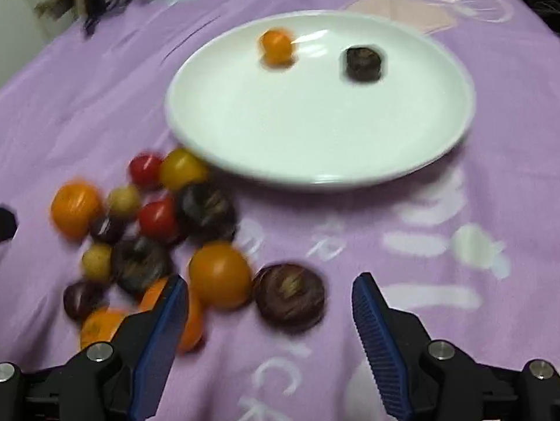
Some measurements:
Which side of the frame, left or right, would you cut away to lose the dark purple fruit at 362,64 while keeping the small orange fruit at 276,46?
Right

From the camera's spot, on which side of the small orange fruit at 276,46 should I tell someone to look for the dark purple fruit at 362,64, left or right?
Right

